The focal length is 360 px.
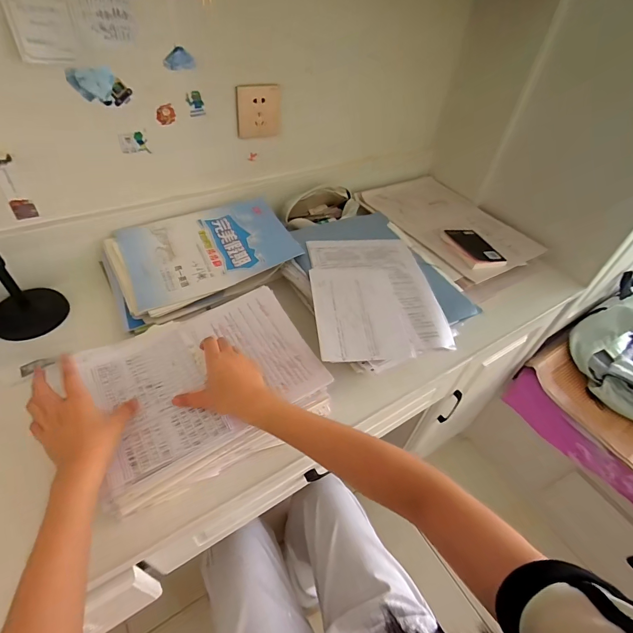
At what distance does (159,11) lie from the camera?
519mm

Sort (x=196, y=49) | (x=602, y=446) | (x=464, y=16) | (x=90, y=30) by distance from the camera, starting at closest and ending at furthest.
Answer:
1. (x=90, y=30)
2. (x=196, y=49)
3. (x=464, y=16)
4. (x=602, y=446)

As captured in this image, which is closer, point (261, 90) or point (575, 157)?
point (261, 90)

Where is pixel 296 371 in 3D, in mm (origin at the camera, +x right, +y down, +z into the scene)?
(-29, 77, 511)

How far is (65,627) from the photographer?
0.275 metres

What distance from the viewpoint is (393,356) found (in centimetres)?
51.9

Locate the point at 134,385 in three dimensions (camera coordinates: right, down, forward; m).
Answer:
(-0.242, 0.092, 0.483)

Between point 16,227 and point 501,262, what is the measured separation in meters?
0.886

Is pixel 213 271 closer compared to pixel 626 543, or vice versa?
pixel 213 271

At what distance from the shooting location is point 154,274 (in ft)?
2.044

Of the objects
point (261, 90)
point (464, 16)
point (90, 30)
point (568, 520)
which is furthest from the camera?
point (568, 520)

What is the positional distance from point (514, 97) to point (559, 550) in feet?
4.129

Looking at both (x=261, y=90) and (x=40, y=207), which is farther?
(x=261, y=90)

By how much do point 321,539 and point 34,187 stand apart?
2.465 ft

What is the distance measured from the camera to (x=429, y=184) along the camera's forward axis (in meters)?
0.993

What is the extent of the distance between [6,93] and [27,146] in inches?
2.74

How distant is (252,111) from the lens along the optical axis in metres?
0.679

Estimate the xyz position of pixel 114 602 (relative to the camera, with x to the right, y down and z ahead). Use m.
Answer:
(-0.260, 0.368, 0.466)

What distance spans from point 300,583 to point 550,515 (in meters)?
0.781

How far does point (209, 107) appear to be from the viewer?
0.638 meters

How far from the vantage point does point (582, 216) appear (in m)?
0.878

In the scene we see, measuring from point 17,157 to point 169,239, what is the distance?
23.6 centimetres

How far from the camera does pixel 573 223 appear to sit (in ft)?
3.038
